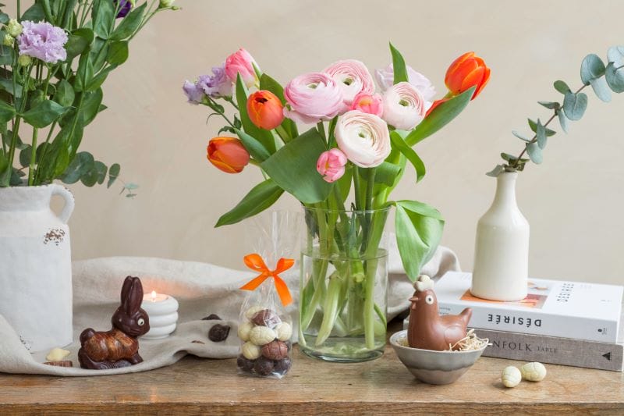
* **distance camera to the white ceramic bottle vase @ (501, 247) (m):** 1.70
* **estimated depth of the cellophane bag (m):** 1.62
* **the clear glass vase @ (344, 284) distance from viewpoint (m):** 1.66
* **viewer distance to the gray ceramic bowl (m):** 1.54
